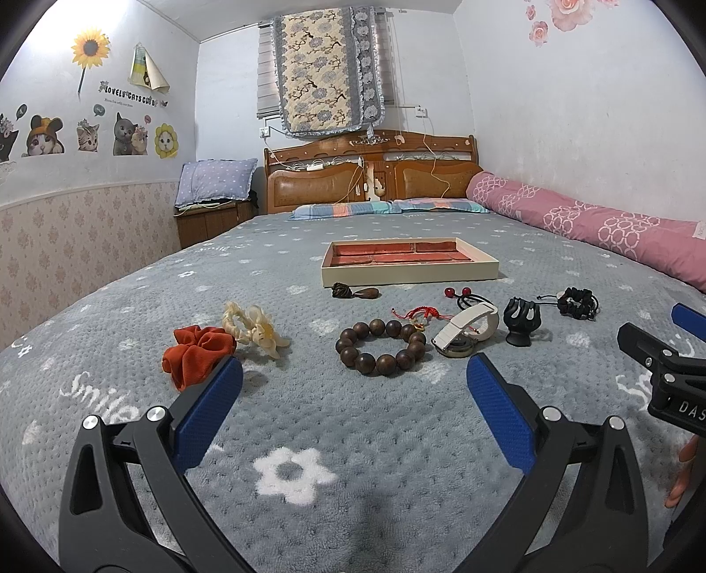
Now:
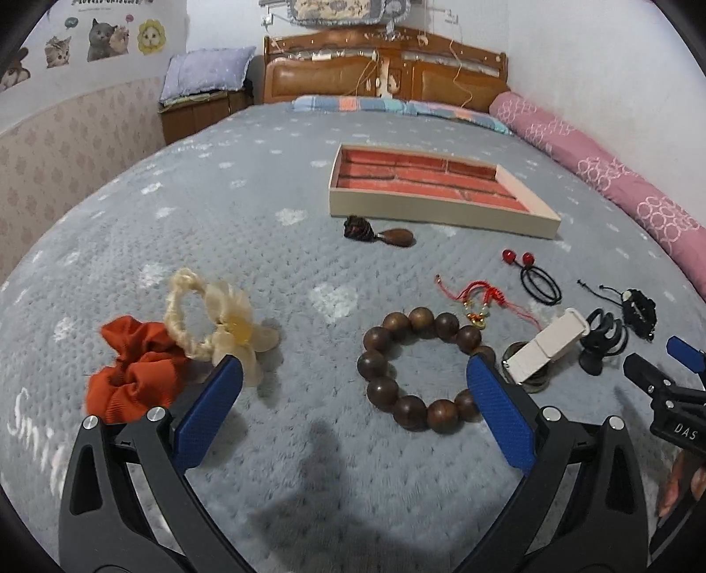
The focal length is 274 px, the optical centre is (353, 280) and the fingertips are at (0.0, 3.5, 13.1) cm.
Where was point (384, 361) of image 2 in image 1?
[351, 343]
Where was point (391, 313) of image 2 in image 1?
[357, 323]
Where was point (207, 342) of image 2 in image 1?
[249, 333]
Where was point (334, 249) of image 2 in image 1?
[325, 303]
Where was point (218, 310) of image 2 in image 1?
[255, 319]
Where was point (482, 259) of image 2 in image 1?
[429, 298]
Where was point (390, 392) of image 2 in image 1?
[354, 355]
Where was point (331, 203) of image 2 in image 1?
[323, 277]
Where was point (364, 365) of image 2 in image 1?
[338, 345]
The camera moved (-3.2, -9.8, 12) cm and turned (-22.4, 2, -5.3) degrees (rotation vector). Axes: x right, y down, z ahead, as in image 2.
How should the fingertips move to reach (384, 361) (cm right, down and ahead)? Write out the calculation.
Same point in image 1: (351, 343)
Lens distortion: small
With the camera's turn undone = (351, 343) rotated by (22.4, -2, 5.3) degrees = (341, 234)
Disparity in y = 234 − 361 = -127 px
Pixels from centre = 234 − 280 = -46 px
Depth = (focal length × move down − pixels from centre × move ahead) ÷ disparity = (274 × (-9.8) − (-46) × 12) ÷ (-127) = (-2685.2 − (-552)) ÷ (-127) = -2133.2 ÷ (-127) = 16.8 cm
Right of the camera ≈ 2.0 cm
Down from the camera ≈ 5.2 cm
Offset = (right, down, depth) − fingertips = (2.0, 5.2, 16.8) − (0.0, 3.5, 13.1) = (2.0, 1.7, 3.7) cm
Between the fingers? no
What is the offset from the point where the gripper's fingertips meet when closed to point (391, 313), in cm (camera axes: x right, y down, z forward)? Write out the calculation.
Same point in image 1: (357, 323)
Lens distortion: small
With the camera's turn undone = (357, 323) rotated by (22.4, -2, 5.3) degrees = (348, 214)
Disparity in y = 214 − 313 = -99 px
Pixels from centre = 214 − 280 = -66 px
Depth = (focal length × move down − pixels from centre × move ahead) ÷ disparity = (274 × (-9.8) − (-66) × 12) ÷ (-99) = (-2685.2 − (-792)) ÷ (-99) = -1893.2 ÷ (-99) = 19.1 cm
Right of the camera = (x − centre x) × depth ÷ focal length = (391 − 353) × 19.1 ÷ 274 = 2.6 cm
Down from the camera = (y − centre y) × depth ÷ focal length = (313 − 280) × 19.1 ÷ 274 = 2.3 cm
Offset = (right, down, depth) − fingertips = (2.6, 2.3, 19.1) − (0.0, 3.5, 13.1) = (2.6, -1.2, 6.0) cm
Between the fingers? no
